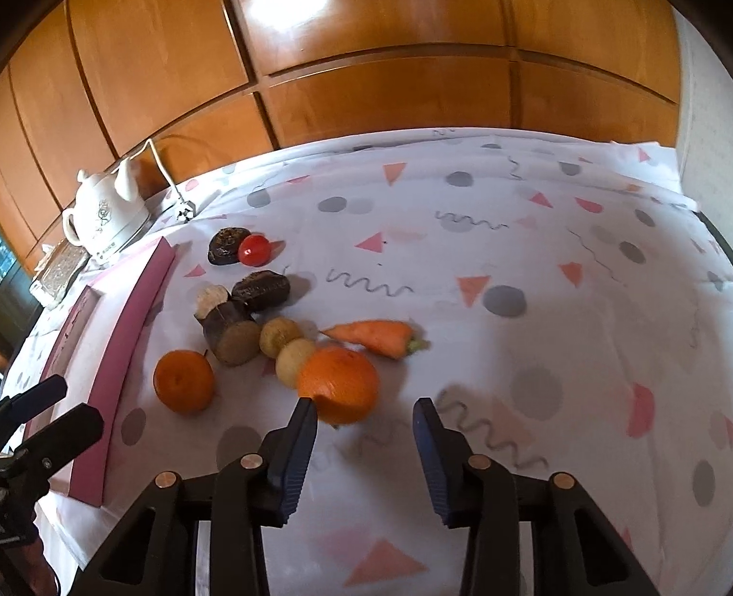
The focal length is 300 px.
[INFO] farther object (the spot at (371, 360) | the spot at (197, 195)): spot at (197, 195)
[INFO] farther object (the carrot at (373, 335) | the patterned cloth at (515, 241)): patterned cloth
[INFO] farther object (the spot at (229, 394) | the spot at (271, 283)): spot at (271, 283)
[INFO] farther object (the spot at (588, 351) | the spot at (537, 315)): spot at (537, 315)
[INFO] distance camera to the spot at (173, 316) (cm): 22.2
